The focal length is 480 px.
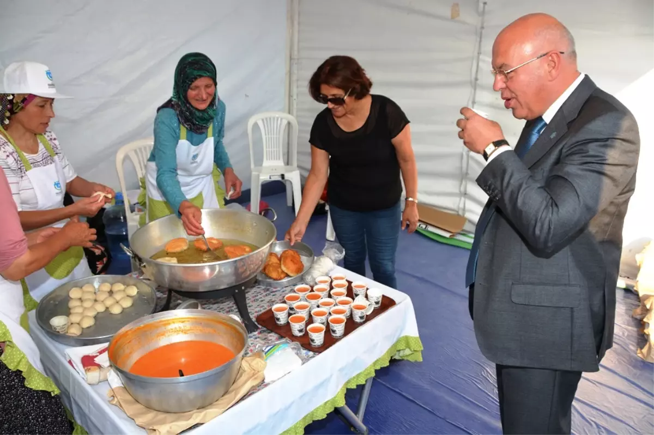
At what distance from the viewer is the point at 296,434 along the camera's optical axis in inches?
64.7

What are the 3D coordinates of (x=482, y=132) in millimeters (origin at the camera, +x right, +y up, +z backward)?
(446, 246, -1378)

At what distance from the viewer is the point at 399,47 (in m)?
4.95

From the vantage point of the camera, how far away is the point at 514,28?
137cm

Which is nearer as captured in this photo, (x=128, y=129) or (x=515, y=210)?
(x=515, y=210)

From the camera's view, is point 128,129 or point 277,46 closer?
point 128,129

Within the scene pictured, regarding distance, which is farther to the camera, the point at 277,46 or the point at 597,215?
the point at 277,46

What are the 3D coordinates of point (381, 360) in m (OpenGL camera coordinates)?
(0.23, -0.59, -1.98)

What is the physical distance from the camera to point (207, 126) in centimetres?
260

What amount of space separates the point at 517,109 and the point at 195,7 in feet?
13.8

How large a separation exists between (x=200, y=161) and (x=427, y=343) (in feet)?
5.98

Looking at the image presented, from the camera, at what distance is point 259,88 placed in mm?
5598

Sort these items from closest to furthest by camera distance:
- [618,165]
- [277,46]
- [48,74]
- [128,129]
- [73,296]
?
[618,165]
[73,296]
[48,74]
[128,129]
[277,46]

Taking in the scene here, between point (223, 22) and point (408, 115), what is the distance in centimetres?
219

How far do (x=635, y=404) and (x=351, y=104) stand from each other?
2.22 meters

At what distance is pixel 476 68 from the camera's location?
4418 millimetres

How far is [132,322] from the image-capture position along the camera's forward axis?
144 centimetres

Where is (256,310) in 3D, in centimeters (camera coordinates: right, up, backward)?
(-28, -37, -192)

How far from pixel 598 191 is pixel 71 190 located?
8.05ft

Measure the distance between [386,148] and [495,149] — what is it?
1.24 m

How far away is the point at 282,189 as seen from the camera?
248 inches

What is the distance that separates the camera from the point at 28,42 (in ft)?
12.2

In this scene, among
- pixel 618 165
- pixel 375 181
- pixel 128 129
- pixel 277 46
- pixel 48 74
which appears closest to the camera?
pixel 618 165
